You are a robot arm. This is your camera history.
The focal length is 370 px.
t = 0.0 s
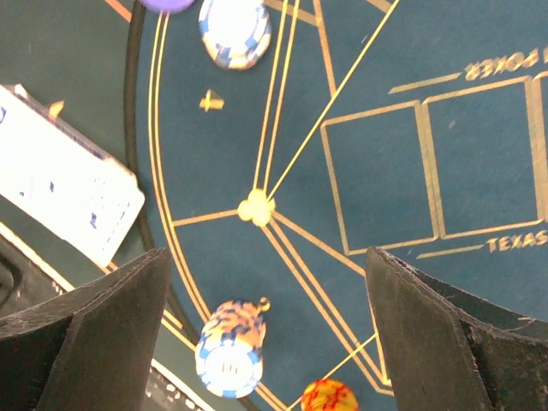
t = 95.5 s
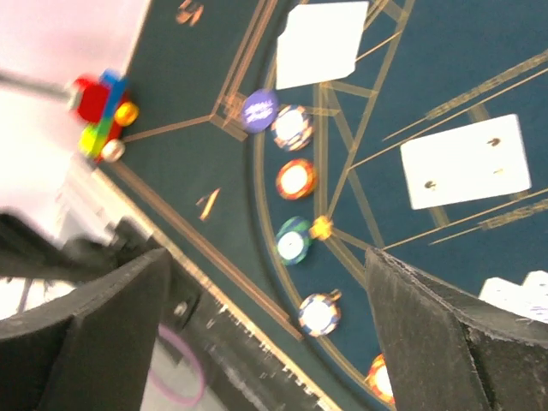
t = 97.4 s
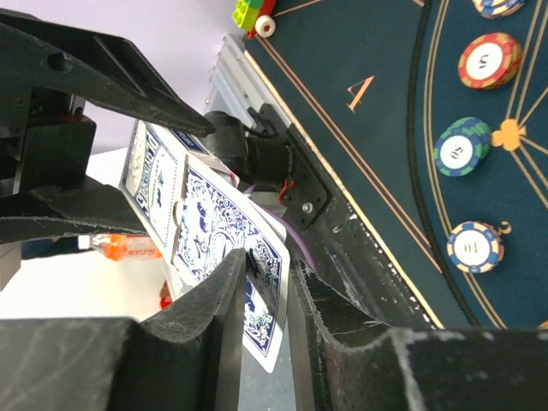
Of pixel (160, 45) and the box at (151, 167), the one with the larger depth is pixel (160, 45).
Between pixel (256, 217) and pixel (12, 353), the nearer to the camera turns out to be pixel (12, 353).
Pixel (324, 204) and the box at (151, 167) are 28.2cm apart.
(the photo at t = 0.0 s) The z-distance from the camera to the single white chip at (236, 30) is 22.2cm.
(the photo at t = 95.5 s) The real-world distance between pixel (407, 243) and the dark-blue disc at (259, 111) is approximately 22.4cm.
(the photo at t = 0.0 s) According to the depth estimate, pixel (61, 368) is 7.1cm from the camera.
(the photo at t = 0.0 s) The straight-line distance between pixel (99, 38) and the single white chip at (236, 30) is 10.0cm.
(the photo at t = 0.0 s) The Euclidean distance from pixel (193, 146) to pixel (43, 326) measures 19.4cm.
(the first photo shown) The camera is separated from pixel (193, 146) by 25.3cm.
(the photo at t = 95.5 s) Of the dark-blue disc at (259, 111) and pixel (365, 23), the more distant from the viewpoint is the dark-blue disc at (259, 111).
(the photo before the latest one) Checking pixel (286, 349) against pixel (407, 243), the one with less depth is pixel (407, 243).
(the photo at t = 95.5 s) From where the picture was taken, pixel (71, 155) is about 68.2cm away.
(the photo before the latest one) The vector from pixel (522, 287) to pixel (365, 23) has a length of 28.3cm.
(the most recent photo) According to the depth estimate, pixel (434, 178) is 33.8cm from the camera.
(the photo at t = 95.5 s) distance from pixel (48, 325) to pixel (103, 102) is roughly 54.7cm
